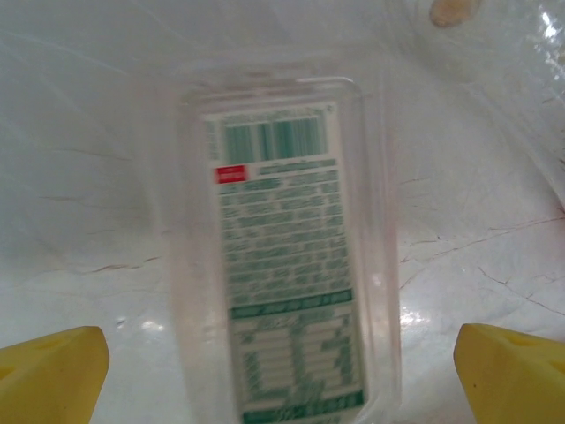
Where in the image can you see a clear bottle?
[282, 265]

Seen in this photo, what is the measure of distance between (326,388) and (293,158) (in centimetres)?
5.3

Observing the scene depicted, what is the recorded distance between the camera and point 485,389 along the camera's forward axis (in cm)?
8.1

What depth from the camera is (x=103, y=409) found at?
0.437ft

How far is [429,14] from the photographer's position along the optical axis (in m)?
0.12

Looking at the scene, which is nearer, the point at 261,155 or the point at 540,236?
the point at 261,155

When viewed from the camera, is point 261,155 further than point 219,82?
No

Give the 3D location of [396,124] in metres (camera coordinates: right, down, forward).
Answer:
(0.044, -0.033, 0.128)

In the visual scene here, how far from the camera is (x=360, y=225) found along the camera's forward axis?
0.13m

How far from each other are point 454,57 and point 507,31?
22mm

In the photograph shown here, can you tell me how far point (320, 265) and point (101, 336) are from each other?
0.06 m

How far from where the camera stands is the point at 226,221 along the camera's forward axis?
0.234 ft

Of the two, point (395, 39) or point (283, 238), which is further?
point (395, 39)

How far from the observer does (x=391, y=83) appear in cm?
12.5

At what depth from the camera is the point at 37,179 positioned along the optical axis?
0.377ft

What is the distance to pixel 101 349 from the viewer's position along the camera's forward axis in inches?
3.57

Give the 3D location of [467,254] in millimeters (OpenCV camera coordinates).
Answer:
(79, 17, 143)

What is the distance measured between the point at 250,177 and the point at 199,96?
61mm
